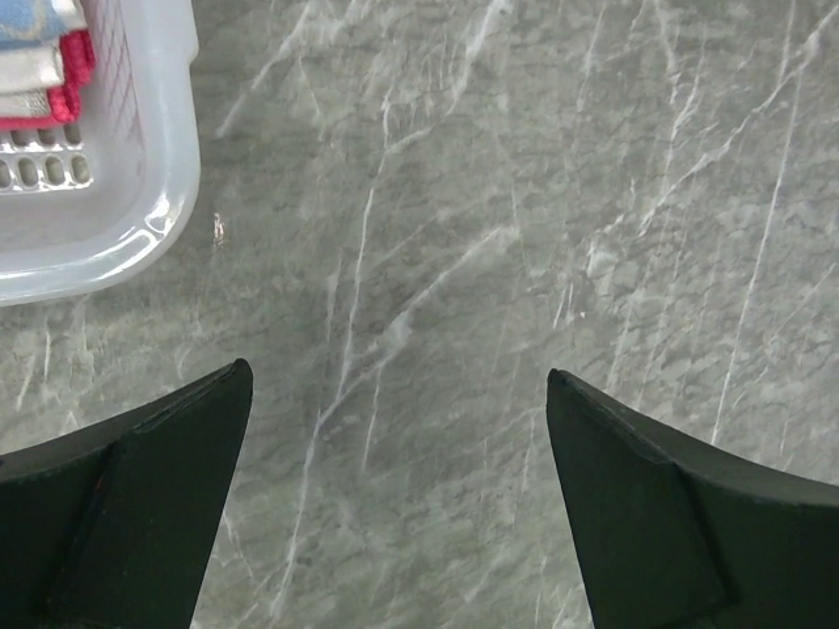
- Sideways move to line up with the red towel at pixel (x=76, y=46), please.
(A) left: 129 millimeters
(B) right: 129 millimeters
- A
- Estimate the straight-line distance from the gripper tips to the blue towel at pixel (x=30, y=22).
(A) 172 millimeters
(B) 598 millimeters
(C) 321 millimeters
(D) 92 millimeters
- A
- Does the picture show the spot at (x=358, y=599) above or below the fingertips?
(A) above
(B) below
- B
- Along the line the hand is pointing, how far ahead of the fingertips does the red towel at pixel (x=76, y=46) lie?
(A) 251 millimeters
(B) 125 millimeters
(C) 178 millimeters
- B
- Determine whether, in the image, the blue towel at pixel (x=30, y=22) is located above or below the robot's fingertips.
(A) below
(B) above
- B
